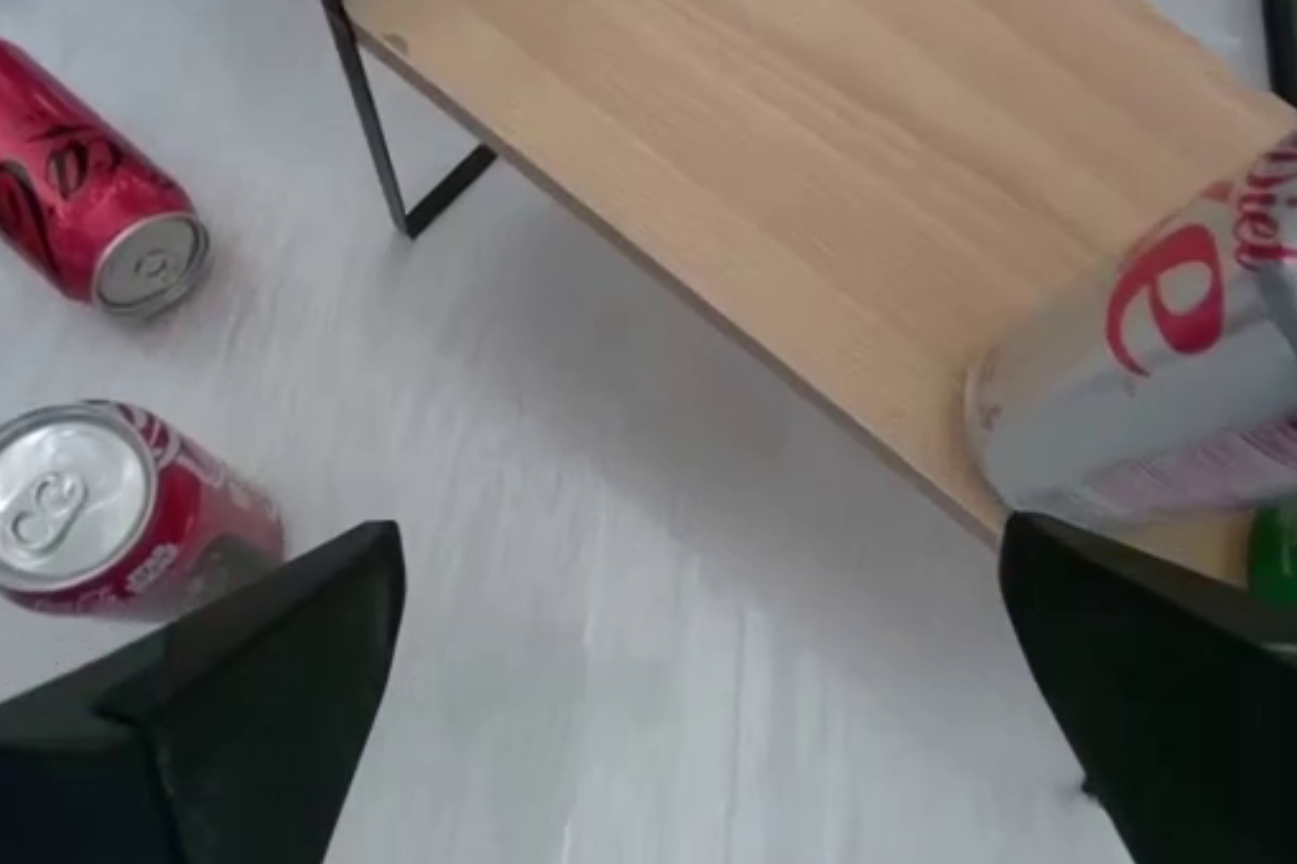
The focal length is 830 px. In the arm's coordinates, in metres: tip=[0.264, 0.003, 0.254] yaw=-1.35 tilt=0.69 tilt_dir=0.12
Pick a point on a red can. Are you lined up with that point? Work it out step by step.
Red can: at (87, 210)
Where the gripper would land, going straight down: (605, 669)
Offset right in the image ~ -0.206 m
Offset up in the image ~ 0.165 m
Image right, in the arm's axes = (cos(yaw), sin(yaw)) = (cos(-1.35), sin(-1.35)) = (0.219, -0.976)
Image up, in the arm's axes = (-sin(yaw), cos(yaw)) = (0.976, 0.219)
Move = offset right * image right + offset up * image up = -0.206 * (0.219, -0.976) + 0.165 * (0.976, 0.219) = (0.116, 0.237) m
Goal = tip + move = (0.264, 0.003) + (0.116, 0.237) = (0.380, 0.240) m
Length of the move = sqrt(0.116**2 + 0.237**2) = 0.264 m
Lined up (within 0.02 m)? 0.264 >= 0.02, so no
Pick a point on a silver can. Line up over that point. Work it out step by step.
Silver can: at (1221, 381)
Where the gripper would land, going straight down: (605, 669)
Offset right in the image ~ 0.101 m
Offset up in the image ~ 0.040 m
Image right, in the arm's axes = (cos(yaw), sin(yaw)) = (cos(-1.35), sin(-1.35)) = (0.219, -0.976)
Image up, in the arm's axes = (-sin(yaw), cos(yaw)) = (0.976, 0.219)
Move = offset right * image right + offset up * image up = 0.101 * (0.219, -0.976) + 0.040 * (0.976, 0.219) = (0.061, -0.090) m
Goal = tip + move = (0.264, 0.003) + (0.061, -0.090) = (0.325, -0.087) m
Length of the move = sqrt(0.061**2 + (-0.090)**2) = 0.109 m
Already lined up (within 0.02 m)? 0.109 >= 0.02, so no
